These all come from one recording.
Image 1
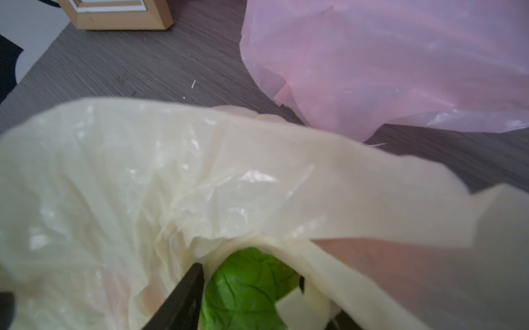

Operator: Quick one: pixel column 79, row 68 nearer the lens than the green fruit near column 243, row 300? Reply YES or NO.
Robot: NO
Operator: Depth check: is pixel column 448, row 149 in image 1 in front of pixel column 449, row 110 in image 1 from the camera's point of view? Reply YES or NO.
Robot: NO
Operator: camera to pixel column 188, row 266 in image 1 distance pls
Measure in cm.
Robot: 11.1 centimetres
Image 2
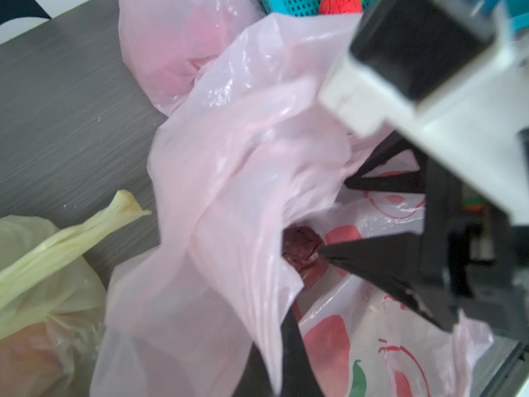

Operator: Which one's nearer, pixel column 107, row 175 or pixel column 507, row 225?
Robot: Pixel column 507, row 225
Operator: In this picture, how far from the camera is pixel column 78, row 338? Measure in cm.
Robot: 19.9 centimetres
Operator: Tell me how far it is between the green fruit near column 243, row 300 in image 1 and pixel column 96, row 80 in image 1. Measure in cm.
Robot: 29.9 centimetres
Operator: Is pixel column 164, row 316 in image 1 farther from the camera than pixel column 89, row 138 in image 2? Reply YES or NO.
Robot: NO
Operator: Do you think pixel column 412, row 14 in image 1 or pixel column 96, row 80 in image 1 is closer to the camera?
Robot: Pixel column 412, row 14 in image 1
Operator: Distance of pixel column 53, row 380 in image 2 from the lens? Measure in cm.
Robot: 18.8 centimetres
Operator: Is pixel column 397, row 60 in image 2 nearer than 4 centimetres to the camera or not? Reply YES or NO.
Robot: NO
